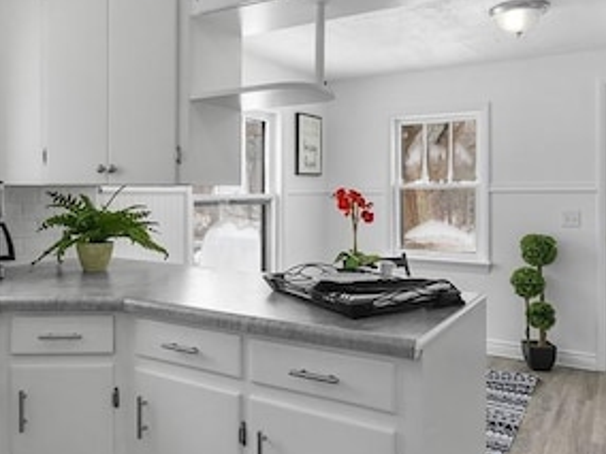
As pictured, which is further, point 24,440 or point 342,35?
point 342,35

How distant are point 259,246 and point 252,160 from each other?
2.29 ft

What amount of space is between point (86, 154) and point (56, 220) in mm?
346

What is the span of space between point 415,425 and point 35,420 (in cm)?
129

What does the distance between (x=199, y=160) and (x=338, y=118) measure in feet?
10.0

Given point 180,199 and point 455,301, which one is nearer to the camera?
point 455,301

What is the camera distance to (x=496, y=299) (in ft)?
15.8

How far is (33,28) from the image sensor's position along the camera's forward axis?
2479 mm

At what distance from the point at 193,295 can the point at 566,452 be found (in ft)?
7.20

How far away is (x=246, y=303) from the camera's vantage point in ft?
6.10

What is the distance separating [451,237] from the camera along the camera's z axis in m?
5.03

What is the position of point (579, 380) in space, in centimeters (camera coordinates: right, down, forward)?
(187, 103, 424)

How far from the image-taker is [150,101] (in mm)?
2396

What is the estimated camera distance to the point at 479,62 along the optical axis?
4682 millimetres

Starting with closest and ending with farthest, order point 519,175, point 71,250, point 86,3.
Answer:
point 86,3 < point 71,250 < point 519,175

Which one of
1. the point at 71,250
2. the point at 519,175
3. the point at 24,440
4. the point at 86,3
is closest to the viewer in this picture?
the point at 24,440

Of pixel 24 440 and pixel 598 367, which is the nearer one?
pixel 24 440

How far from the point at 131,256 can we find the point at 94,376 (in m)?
1.40

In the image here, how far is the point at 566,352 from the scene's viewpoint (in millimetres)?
4552

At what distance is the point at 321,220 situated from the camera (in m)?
5.41

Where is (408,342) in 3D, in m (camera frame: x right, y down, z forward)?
(0.24, 0.27, 1.43)

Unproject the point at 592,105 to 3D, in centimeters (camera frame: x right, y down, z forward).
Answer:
(207, -89, 436)

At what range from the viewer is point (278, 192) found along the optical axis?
4.90 metres
